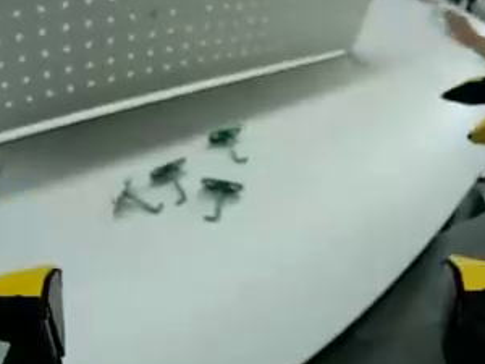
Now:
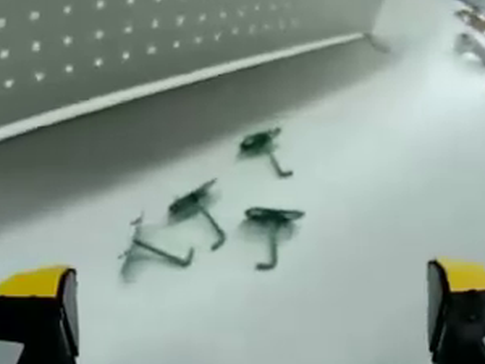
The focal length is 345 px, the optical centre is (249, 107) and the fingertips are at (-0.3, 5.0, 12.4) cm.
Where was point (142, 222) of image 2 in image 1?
[131, 182]
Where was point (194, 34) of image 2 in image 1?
[193, 55]
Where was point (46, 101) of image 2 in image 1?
[78, 104]
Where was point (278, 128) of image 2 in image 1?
[239, 127]
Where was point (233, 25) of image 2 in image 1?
[230, 46]
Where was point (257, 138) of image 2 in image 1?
[222, 134]
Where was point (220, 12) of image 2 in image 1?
[214, 37]
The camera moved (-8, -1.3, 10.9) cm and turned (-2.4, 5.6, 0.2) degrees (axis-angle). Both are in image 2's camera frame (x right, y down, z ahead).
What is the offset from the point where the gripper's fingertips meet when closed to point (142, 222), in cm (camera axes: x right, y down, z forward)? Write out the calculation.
Match in image 1: (131, 182)
Lens distortion: large, but it mostly cancels out here
Without the rotation = (131, 182) rotated by (2.4, -5.6, -0.2) degrees = (93, 170)
Disparity in y = 170 − 222 = -52 px
Pixels from centre = 170 − 107 = 63 px
Depth = (focal length × move down − pixels from centre × move ahead) / disparity = (345 × (-1.3) − 63 × 10.9) / (-52) = (-448.5 − 686.7) / (-52) = -1135.2 / (-52) = 21.8 cm
Right of the camera ≈ -7.3 cm
Down from the camera ≈ 7.8 cm
Offset = (right, down, depth) − fingertips = (-7.3, 7.8, 21.8) − (-0.3, 5.0, 12.4) = (-7.0, 2.8, 9.4) cm
Between the fingers? no
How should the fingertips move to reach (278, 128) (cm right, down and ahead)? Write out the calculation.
Match in image 1: (239, 127)
Lens distortion: small
Without the rotation = (239, 127) rotated by (2.4, -5.6, -0.2) degrees = (205, 113)
Disparity in x = 205 − 278 = -73 px
Pixels from centre = 205 − 249 = -44 px
Depth = (focal length × move right − pixels from centre × move ahead) / disparity = (345 × (-8) − (-44) × 10.9) / (-73) = (-2760 − (-479.6)) / (-73) = -2280.4 / (-73) = 31.2 cm
Right of the camera = (x − centre x) × depth / focal length = (278 − 249) × 31.2 / 345 = 2.6 cm
Down from the camera = (y − centre y) × depth / focal length = (128 − 107) × 31.2 / 345 = 1.9 cm
Offset = (right, down, depth) − fingertips = (2.6, 1.9, 31.2) − (-0.3, 5.0, 12.4) = (2.9, -3.1, 18.8) cm
Between the fingers? no
